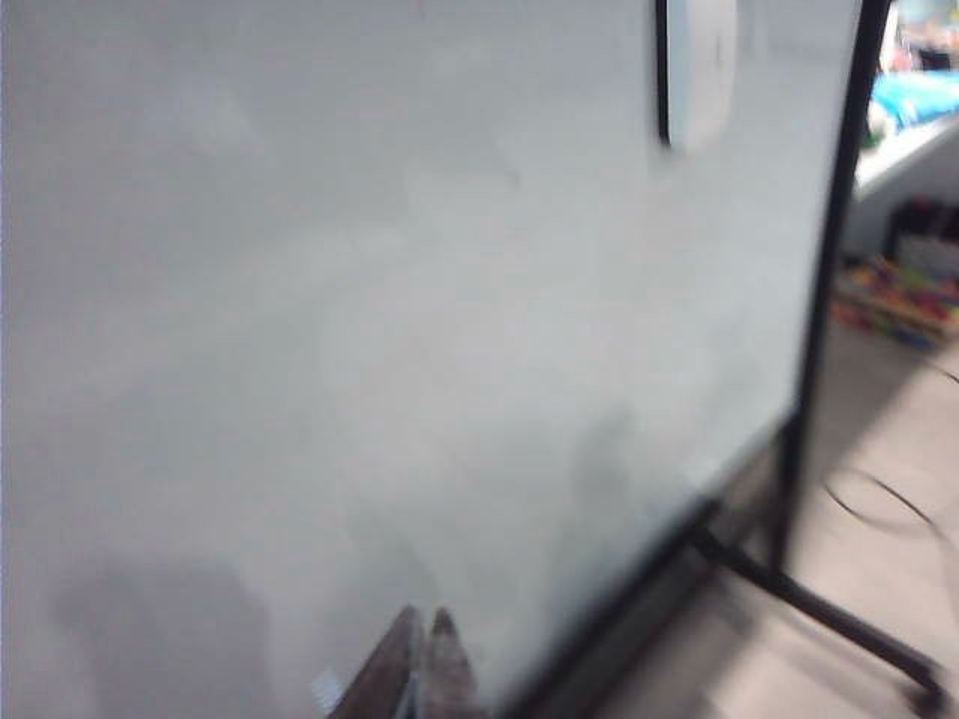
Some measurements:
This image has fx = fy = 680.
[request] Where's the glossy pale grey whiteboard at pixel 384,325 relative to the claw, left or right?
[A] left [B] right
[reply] A
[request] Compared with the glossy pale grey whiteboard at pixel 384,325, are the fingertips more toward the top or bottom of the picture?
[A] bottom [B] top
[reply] A
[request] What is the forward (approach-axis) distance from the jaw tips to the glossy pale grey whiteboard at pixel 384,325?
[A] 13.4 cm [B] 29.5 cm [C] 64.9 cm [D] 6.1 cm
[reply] B
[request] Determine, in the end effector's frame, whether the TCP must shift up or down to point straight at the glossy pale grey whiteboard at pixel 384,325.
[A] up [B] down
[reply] B
